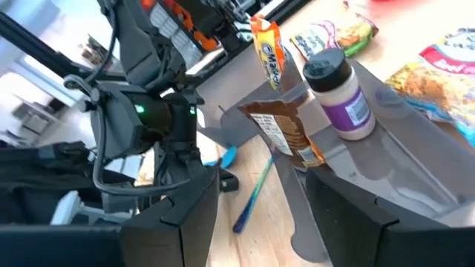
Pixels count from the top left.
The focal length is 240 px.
<question>Find the gripper displacement, left-right and up-down in the camera view, that aligns it with the purple-labelled bottle at (341, 93).</question>
<answer>right 94 mm and up 9 mm</answer>
<question>How far in front of the end effector tip, along its axis, is the purple-labelled bottle at (341, 93)?</question>
<answer>about 149 mm</answer>
<question>Fingertips to the brown packet at (282, 133), what's the distance?</question>
<answer>about 162 mm</answer>
